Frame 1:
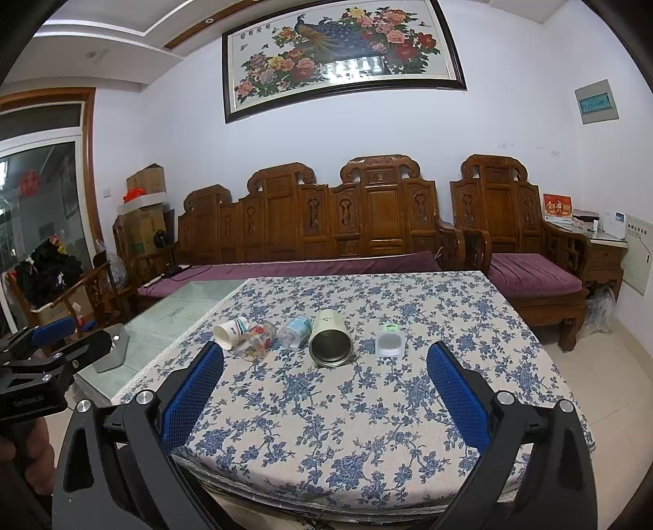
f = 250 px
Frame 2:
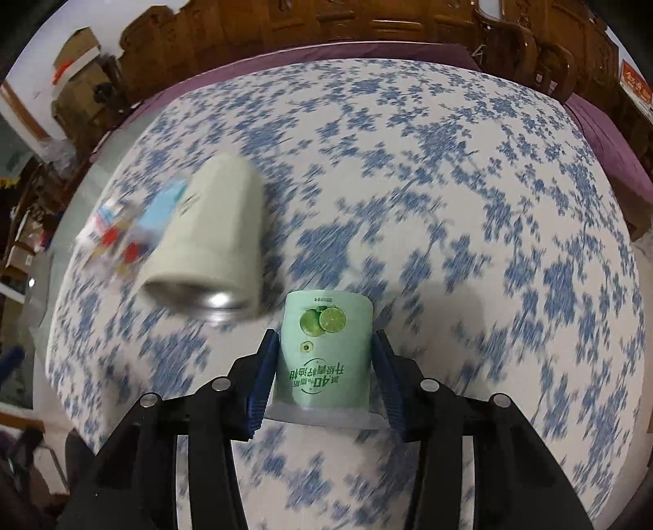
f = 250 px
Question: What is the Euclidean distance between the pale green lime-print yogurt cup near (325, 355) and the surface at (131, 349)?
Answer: About 26cm apart.

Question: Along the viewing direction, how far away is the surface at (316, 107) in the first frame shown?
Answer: The camera is 148cm from the surface at (316, 107) in the first frame shown.

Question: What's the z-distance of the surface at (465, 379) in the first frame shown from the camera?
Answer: It's about 8cm away.

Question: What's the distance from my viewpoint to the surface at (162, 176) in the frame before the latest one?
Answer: The surface at (162, 176) in the frame before the latest one sits about 194cm away.

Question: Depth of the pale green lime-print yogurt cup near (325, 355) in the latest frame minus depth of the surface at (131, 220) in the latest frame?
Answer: Something like -13cm.

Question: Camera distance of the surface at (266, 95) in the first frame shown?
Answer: It's roughly 150cm from the lens.

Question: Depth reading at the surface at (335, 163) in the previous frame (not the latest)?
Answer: About 159cm from the camera.

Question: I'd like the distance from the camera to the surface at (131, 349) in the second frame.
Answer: Roughly 22cm from the viewpoint.

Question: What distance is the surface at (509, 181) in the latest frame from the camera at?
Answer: The depth is 21cm.

